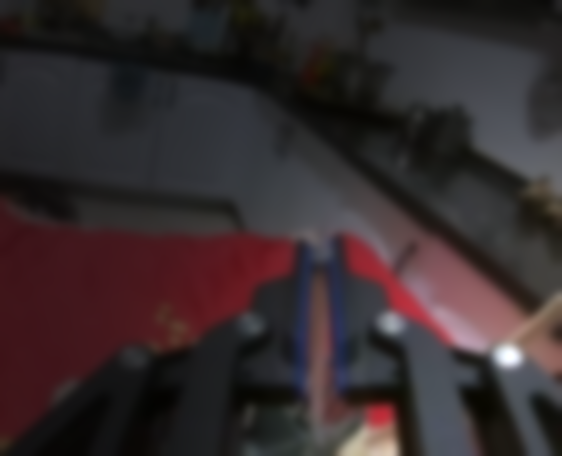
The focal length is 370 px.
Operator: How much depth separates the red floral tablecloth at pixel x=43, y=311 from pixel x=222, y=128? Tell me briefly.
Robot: 1267 mm farther.
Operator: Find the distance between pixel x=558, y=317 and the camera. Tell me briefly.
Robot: Looks like 164 mm.
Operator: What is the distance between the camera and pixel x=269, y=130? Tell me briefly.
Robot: The depth is 1479 mm.
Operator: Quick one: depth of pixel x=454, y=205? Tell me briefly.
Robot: 698 mm from the camera.
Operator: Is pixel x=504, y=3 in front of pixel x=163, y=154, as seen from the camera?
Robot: Yes
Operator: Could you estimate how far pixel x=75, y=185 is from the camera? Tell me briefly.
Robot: 1605 mm.
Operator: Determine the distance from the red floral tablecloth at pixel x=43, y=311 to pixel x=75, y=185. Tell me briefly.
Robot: I'd say 1415 mm.
